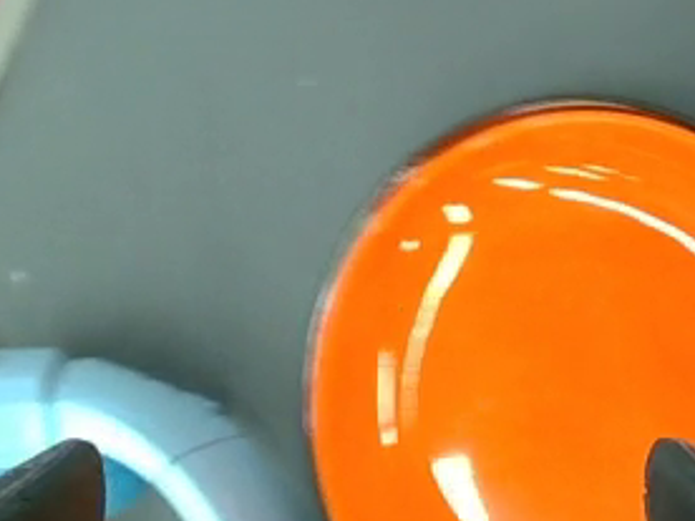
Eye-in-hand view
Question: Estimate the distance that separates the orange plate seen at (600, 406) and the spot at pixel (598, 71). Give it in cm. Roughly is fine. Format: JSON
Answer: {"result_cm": 9}

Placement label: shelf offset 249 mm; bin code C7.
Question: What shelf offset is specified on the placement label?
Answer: 249 mm

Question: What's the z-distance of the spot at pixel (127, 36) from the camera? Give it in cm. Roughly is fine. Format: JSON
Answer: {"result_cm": 39}

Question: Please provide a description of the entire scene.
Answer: A shiny orange round dish with bright reflections occupies the right side of a grey surface. A pale blue, curved object with visible seams is partly in view at the lower left. Two dark gripper tips appear at the lower left and lower right edges.

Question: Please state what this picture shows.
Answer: The picture shows a glossy orange plate and part of a curved pale blue object on a plain grey surface, with dark gripper tips at the lower edges.

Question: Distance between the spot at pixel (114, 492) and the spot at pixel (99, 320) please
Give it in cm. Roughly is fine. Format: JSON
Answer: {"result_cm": 10}

